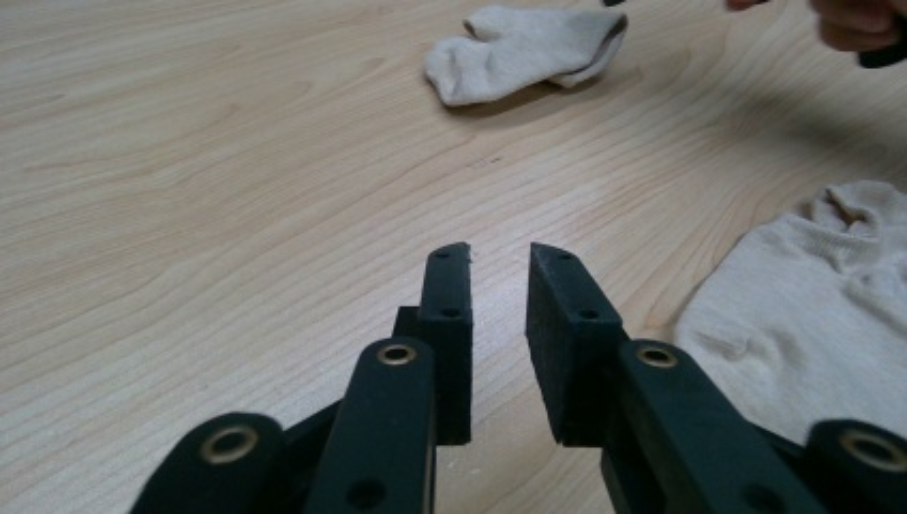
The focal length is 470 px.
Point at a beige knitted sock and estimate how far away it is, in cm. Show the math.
Pixel: (537, 46)
Opposite edges: (427, 65), (624, 29)
Apparent span = √((624 − 427)² + (65 − 29)²) = 200 px
True span ≈ 12.0 cm
Distance from the camera = focal length × true span ÷ apparent span = 470 × 12.0 ÷ 200 = 28.2 cm
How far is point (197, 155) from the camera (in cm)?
22.7
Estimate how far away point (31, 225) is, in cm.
19.4
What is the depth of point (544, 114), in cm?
26.0
